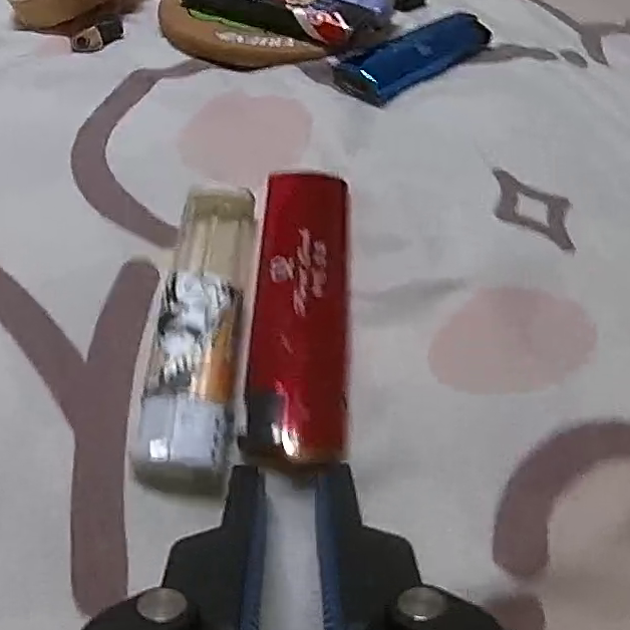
gripper aperture needed for the red lighter? In m, please. Roughly is fine. -> 0.02 metres
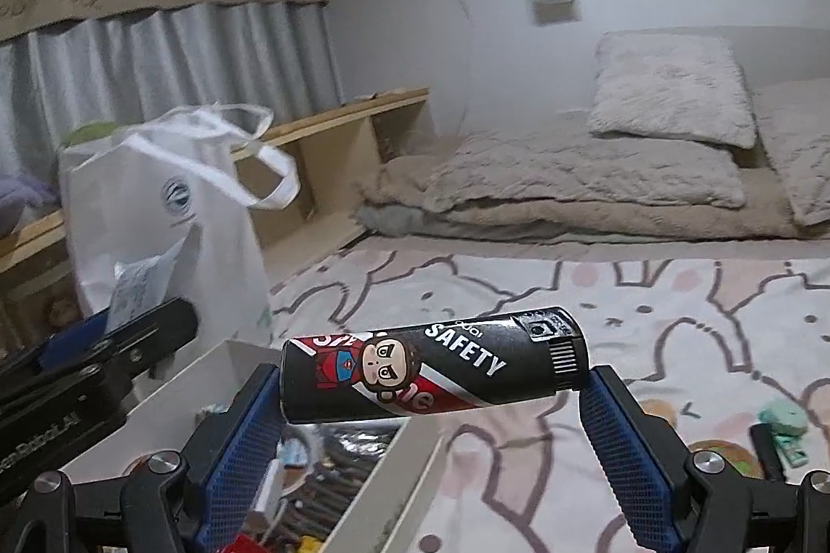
gripper aperture needed for the black lighter? In m, please. Roughly is fine. -> 0.02 metres
